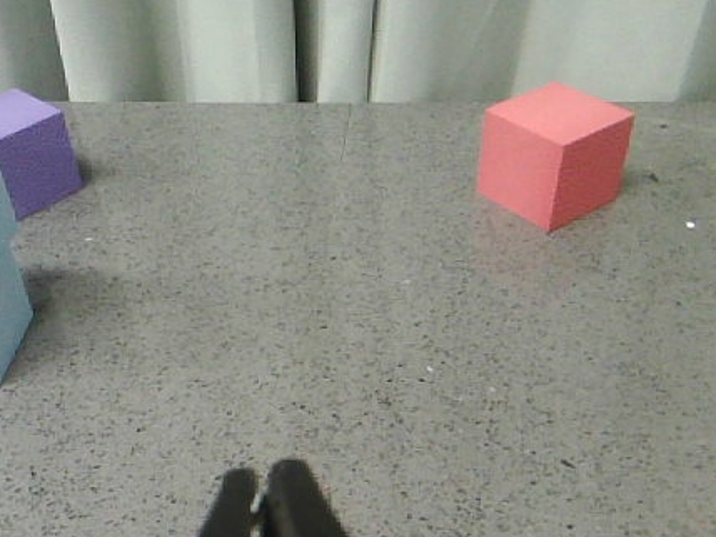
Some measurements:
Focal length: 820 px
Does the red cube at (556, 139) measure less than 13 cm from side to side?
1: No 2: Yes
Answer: 2
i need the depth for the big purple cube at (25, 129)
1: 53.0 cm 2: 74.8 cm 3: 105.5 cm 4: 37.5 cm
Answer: 1
